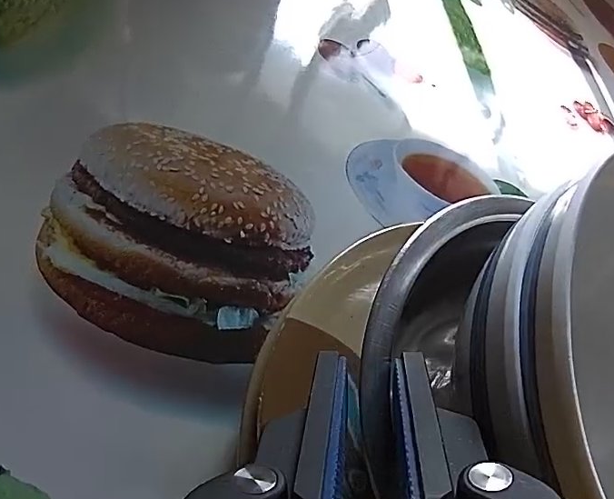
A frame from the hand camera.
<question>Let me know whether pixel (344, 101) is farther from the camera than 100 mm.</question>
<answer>Yes.</answer>
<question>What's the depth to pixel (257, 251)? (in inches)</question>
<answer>I'd say 7.7 in.</answer>
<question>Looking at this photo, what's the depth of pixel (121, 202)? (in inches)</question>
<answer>Close to 7.2 in.</answer>
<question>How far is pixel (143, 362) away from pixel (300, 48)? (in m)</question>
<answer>Just about 0.162 m.</answer>
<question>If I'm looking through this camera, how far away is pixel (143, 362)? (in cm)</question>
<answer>I'd estimate 16.2 cm.</answer>
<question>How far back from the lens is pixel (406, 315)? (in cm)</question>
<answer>It's roughly 13.1 cm from the lens.</answer>
